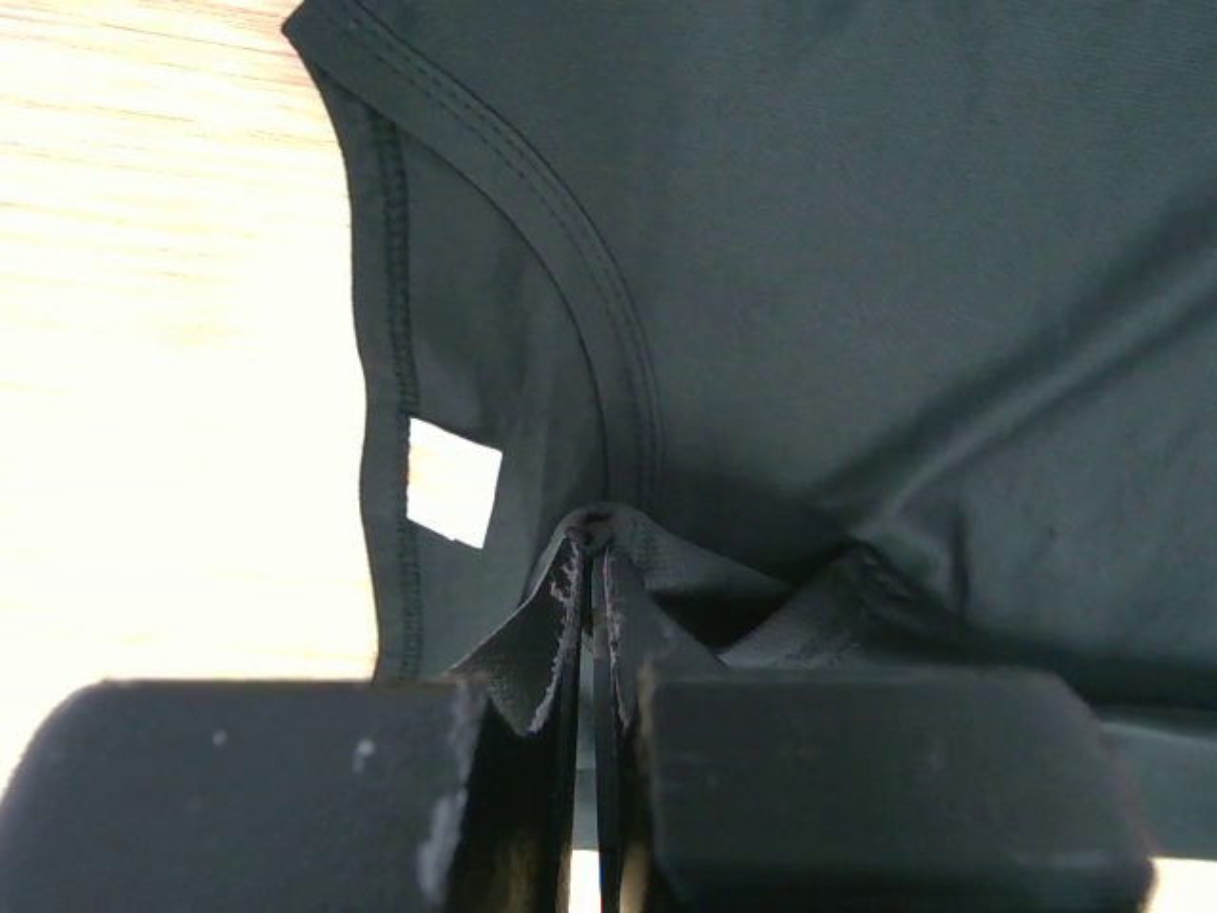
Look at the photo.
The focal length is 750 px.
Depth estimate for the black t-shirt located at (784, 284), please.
approximately 7.0 in
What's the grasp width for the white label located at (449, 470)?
approximately 0.9 in
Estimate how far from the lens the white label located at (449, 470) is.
approximately 7.8 in
